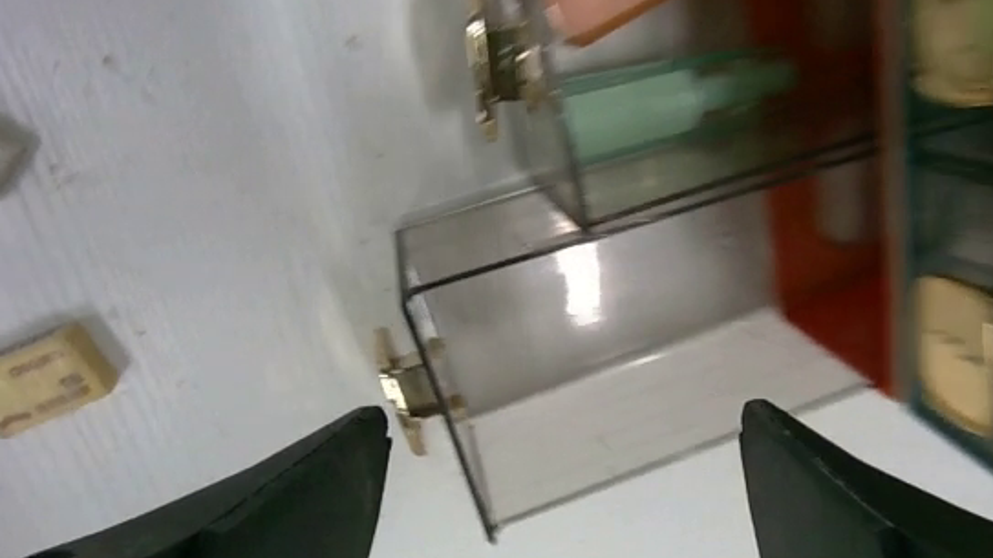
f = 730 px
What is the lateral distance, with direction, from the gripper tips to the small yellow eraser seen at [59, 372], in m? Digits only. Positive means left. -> 0.15
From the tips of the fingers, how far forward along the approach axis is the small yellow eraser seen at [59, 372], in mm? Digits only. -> 42
